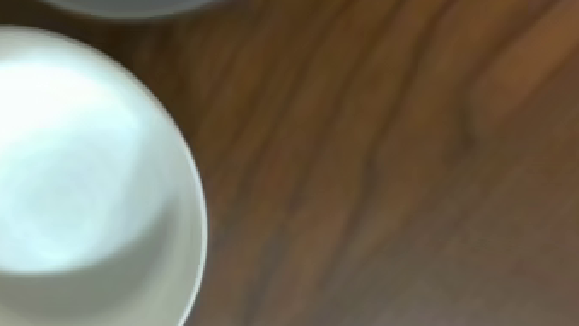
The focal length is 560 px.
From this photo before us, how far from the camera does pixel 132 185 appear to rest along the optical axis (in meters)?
0.201

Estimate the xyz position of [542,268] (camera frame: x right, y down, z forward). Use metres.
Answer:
(0.092, 0.040, 0.220)

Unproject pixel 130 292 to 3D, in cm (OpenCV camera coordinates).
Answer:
(-6.0, 4.9, 20.2)

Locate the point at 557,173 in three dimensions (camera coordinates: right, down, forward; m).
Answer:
(0.095, 0.005, 0.218)

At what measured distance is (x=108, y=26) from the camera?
198 mm

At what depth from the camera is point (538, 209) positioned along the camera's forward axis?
0.218 m

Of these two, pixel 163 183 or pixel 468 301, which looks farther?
pixel 468 301

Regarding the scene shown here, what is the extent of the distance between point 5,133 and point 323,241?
0.412ft

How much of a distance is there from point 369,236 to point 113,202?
9.7 cm

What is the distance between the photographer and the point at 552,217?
219 mm

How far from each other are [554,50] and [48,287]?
0.204m

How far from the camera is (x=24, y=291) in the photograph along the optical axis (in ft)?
0.652

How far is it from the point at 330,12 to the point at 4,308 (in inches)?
6.50

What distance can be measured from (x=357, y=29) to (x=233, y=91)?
0.049 metres

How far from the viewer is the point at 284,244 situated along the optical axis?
20.9 cm

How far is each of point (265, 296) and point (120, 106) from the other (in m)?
0.089

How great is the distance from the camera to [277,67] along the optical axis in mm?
205

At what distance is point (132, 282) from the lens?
202 mm

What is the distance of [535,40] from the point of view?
0.215m
